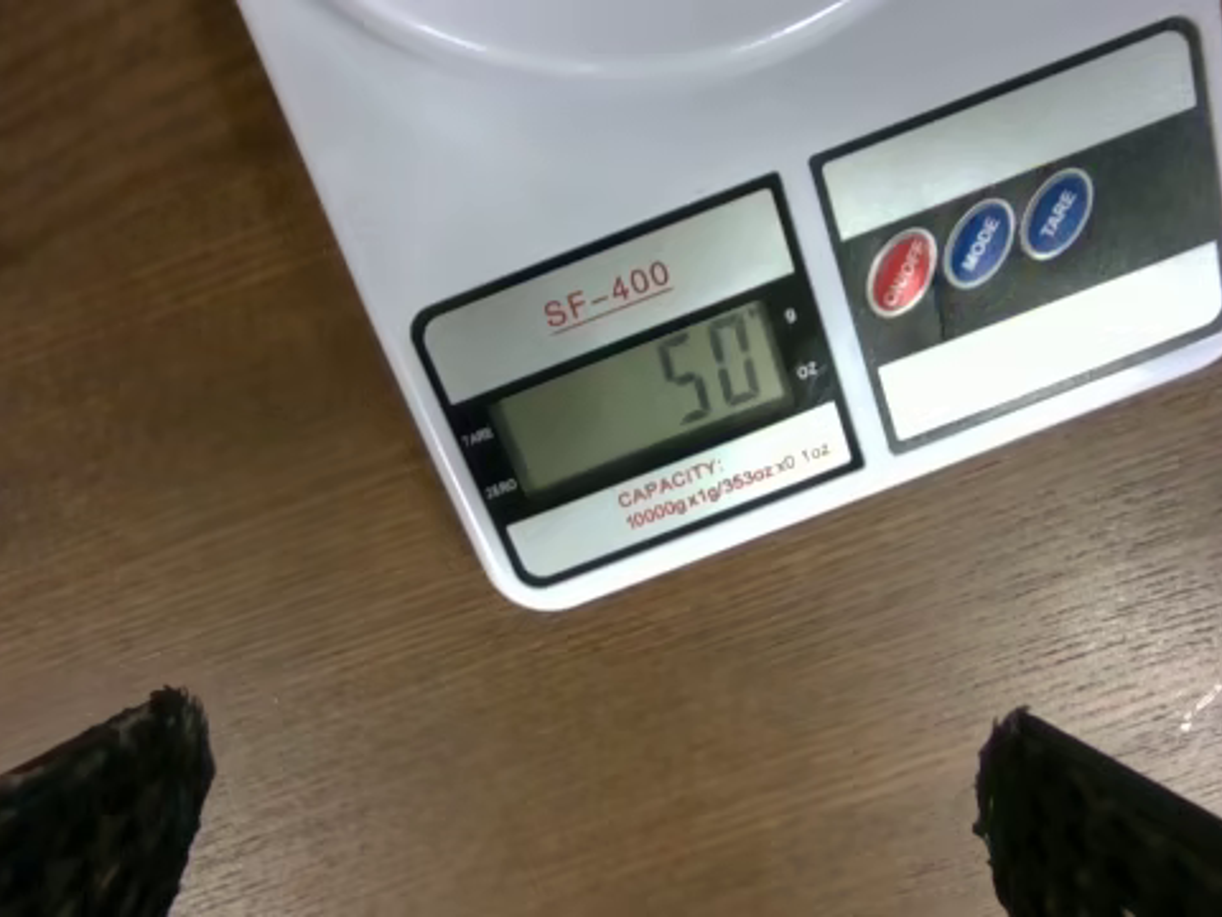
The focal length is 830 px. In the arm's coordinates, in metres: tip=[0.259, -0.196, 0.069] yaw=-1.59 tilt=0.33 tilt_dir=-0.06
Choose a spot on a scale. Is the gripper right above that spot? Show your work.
Scale: pixel (775, 243)
Where the gripper would land: (600, 594)
Error right in the image ≈ 0.030 m
Error up in the image ≈ 0.066 m
Image right, in the arm's axes = (cos(yaw), sin(yaw)) = (cos(-1.59), sin(-1.59)) = (-0.019, -1.000)
Image up, in the arm's axes = (-sin(yaw), cos(yaw)) = (1.000, -0.019)
Move = error right × image right + error up × image up = 0.030 × (-0.019, -1.000) + 0.066 × (1.000, -0.019) = (0.065, -0.031) m
Target = tip + move = (0.259, -0.196) + (0.065, -0.031) = (0.324, -0.227) m
Length of the move = √(0.065² + (-0.031)²) = 0.072 m
Lined up (within 0.02 m)? 0.072 ≥ 0.02, so no
